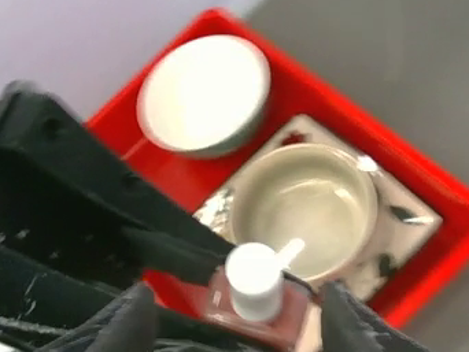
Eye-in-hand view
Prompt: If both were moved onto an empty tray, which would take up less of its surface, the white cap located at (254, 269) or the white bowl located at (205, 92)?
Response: The white cap.

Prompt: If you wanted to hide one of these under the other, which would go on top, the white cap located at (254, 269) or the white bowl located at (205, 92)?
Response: The white bowl.

